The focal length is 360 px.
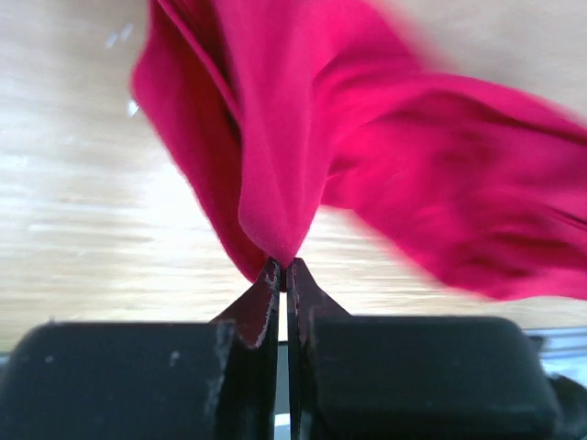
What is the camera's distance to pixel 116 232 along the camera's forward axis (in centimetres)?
28.4

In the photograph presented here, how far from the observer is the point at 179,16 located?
231 mm

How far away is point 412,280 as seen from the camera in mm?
410

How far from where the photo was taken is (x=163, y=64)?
0.239m

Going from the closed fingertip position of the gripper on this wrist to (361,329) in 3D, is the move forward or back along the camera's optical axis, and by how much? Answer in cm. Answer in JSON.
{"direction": "back", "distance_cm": 11.5}

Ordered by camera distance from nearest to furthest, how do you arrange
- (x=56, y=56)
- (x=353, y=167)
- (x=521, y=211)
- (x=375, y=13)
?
(x=56, y=56)
(x=375, y=13)
(x=353, y=167)
(x=521, y=211)

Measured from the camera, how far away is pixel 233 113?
0.802ft

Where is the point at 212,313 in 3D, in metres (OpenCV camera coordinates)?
(-0.079, 0.088, 0.345)

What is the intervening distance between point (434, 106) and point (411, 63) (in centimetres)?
4.2

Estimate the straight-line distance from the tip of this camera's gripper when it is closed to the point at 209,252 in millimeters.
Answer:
182

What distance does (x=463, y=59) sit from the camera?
1.025ft

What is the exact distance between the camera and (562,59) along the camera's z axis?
344 millimetres

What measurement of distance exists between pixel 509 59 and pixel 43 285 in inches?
17.59

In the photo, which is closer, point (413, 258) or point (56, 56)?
point (56, 56)

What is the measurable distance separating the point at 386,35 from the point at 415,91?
0.050 meters

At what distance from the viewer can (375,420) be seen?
0.029m

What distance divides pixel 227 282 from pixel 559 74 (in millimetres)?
381

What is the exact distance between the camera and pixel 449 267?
38.6 cm

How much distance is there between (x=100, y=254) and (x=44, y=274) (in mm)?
44

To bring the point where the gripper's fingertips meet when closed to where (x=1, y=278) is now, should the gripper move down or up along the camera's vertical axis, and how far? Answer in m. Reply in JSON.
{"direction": "down", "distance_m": 0.025}

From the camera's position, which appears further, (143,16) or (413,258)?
(413,258)

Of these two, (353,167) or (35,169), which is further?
(353,167)

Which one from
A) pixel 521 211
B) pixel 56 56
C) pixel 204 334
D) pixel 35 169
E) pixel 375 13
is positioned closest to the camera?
pixel 204 334

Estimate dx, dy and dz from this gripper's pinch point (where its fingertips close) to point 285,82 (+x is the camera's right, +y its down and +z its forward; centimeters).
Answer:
(-0.3, -11.4, 9.5)

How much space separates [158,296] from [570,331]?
0.627 metres

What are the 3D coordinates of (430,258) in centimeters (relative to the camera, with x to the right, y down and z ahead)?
(14.4, 3.9, 37.9)

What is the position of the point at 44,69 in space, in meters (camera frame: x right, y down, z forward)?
(-0.159, -0.097, 0.226)
